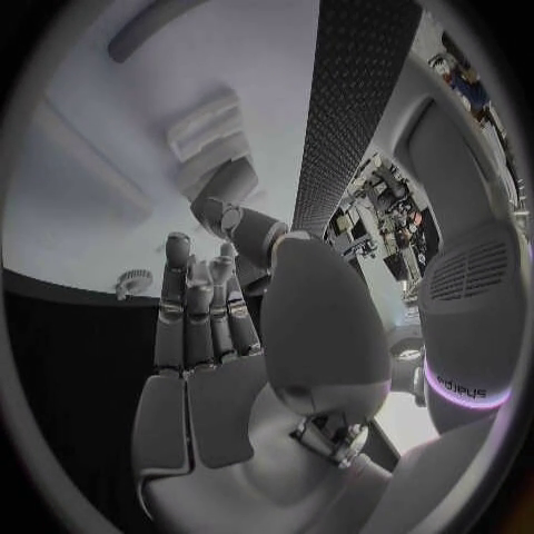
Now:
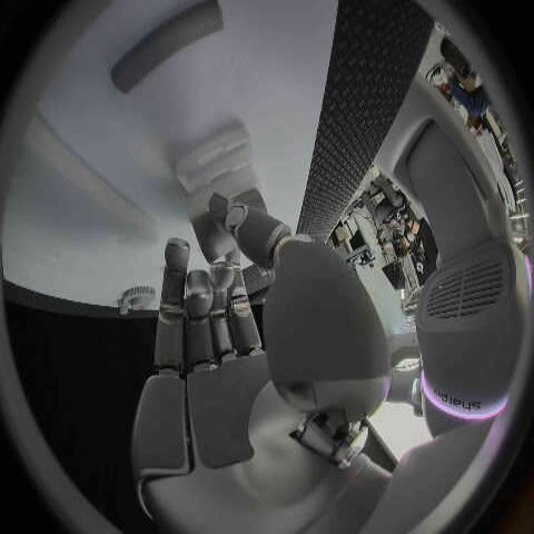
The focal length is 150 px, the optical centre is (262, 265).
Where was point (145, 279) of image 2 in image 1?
[142, 263]
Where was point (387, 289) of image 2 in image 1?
[389, 280]
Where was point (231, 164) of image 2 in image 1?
[225, 137]
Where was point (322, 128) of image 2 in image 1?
[316, 102]
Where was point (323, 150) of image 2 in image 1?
[319, 126]
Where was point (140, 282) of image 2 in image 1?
[137, 265]
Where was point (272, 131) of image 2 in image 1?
[265, 104]
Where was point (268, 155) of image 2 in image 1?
[262, 128]
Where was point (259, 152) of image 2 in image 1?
[253, 125]
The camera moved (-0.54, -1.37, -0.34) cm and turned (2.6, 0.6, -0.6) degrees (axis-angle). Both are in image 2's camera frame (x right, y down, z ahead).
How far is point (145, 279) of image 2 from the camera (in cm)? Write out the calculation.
Same point in image 1: (142, 263)
Lens distortion: too large to triangulate
Depth ≈ 18.7 cm
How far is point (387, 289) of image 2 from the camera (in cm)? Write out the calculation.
Same point in image 1: (389, 280)
Lens distortion: too large to triangulate
Depth ≈ 292.9 cm
